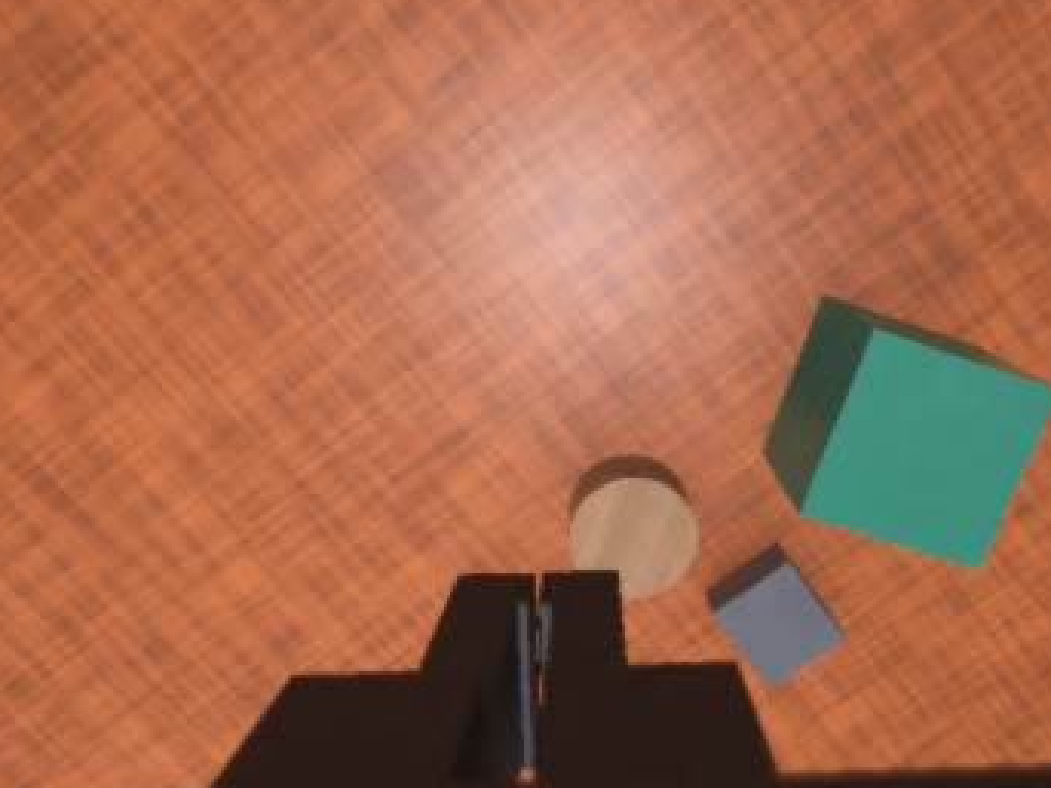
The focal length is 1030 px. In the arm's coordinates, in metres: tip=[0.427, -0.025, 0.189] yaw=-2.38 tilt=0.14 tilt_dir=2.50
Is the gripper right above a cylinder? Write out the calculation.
Cylinder: at (632, 522)
Going straight down, the gripper lands at: (550, 391)
Offset right in the picture ≈ 0.022 m
Offset up in the picture ≈ -0.033 m
Picture right, in the arm's axes = (cos(yaw), sin(yaw)) = (cos(-2.38), sin(-2.38)) = (-0.724, -0.690)
Picture up, in the arm's axes = (-sin(yaw), cos(yaw)) = (0.690, -0.724)
Move = offset right × picture right + offset up × picture up = 0.022 × (-0.724, -0.690) + (-0.033) × (0.690, -0.724) = (-0.039, 0.009) m
Goal = tip + move = (0.427, -0.025) + (-0.039, 0.009) = (0.388, -0.016) m
Distance to move = √((-0.039)² + 0.009²) = 0.040 m
Lined up (within 0.02 m)? 0.040 ≥ 0.02, so no
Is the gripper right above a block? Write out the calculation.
Block: at (905, 433)
Going straight down, the gripper lands at: (550, 391)
Offset right in the picture ≈ 0.088 m
Offset up in the picture ≈ -0.001 m
Picture right, in the arm's axes = (cos(yaw), sin(yaw)) = (cos(-2.38), sin(-2.38)) = (-0.724, -0.690)
Picture up, in the arm's axes = (-sin(yaw), cos(yaw)) = (0.690, -0.724)
Move = offset right × picture right + offset up × picture up = 0.088 × (-0.724, -0.690) + (-0.001) × (0.690, -0.724) = (-0.064, -0.060) m
Goal = tip + move = (0.427, -0.025) + (-0.064, -0.060) = (0.363, -0.085) m
Distance to move = √((-0.064)² + (-0.060)²) = 0.088 m
Lined up (within 0.02 m)? 0.088 ≥ 0.02, so no
